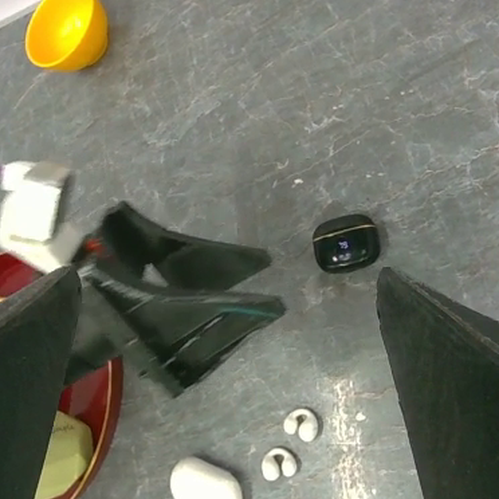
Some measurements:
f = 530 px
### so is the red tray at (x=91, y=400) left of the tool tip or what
Yes.

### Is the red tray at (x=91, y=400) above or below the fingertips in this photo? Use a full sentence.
In the photo, the red tray at (x=91, y=400) is below the fingertips.

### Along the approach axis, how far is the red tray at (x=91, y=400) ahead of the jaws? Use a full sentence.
To be level with the red tray at (x=91, y=400), the gripper must still advance 114 millimeters.

